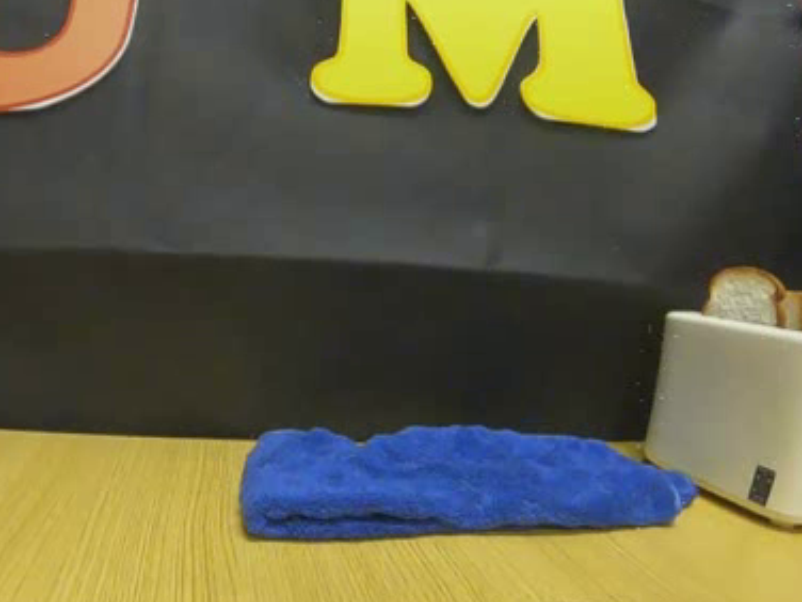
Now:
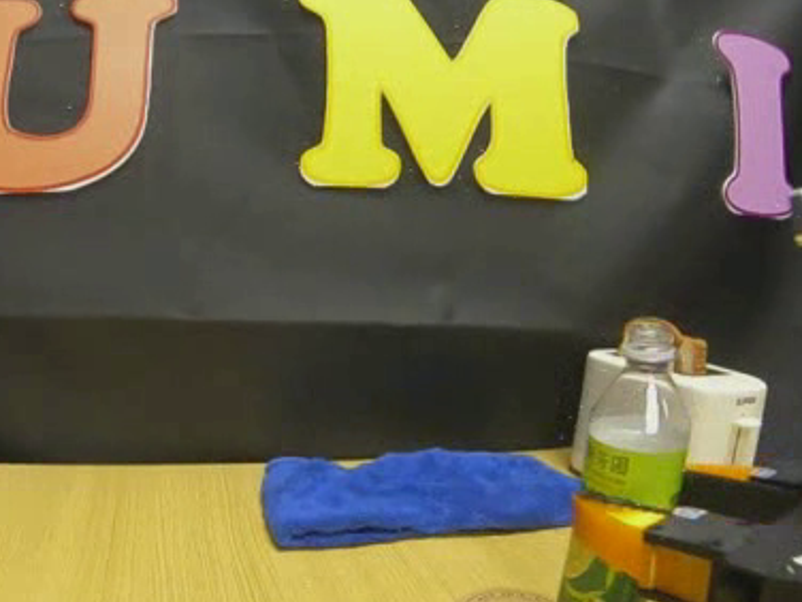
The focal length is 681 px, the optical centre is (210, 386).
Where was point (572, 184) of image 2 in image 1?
[639, 113]
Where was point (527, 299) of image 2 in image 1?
[590, 245]
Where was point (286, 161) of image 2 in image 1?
[295, 75]
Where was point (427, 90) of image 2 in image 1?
[461, 2]
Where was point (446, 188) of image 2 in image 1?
[488, 110]
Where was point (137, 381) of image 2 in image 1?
[106, 330]
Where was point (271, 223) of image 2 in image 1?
[276, 144]
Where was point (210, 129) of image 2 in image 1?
[205, 42]
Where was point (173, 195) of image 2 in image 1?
[159, 113]
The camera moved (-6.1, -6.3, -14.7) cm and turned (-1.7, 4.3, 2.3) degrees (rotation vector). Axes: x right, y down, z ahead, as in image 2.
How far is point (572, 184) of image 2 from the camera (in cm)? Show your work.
Same point in image 1: (639, 113)
Lens distortion: too large to triangulate
Depth ≈ 67.4 cm
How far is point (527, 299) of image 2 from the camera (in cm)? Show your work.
Same point in image 1: (590, 245)
Lens distortion: too large to triangulate
Depth ≈ 70.0 cm
